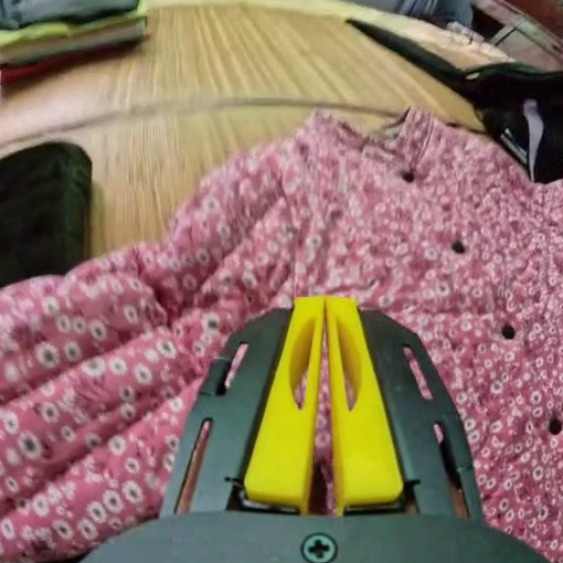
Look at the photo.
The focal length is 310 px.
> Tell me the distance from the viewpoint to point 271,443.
0.068 m.
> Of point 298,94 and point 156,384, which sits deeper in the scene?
Point 298,94.
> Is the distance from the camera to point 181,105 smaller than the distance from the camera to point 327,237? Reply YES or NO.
NO.
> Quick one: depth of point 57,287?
0.154 m.
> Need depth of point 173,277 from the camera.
0.194 m.
